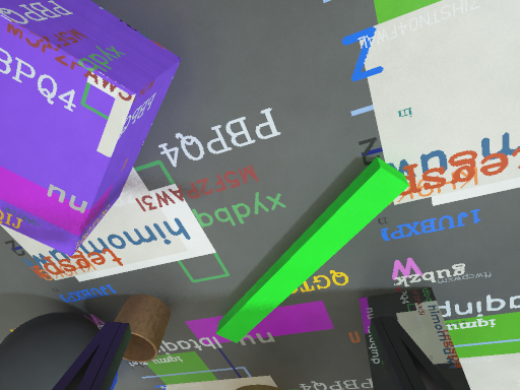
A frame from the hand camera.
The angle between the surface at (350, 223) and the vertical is 90 deg.
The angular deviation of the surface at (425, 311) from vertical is 0 deg.
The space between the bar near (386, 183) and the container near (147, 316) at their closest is 32 millimeters.
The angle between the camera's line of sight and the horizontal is 55 deg.
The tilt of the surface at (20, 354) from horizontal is 74 deg.
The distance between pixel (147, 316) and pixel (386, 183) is 158 millimeters.
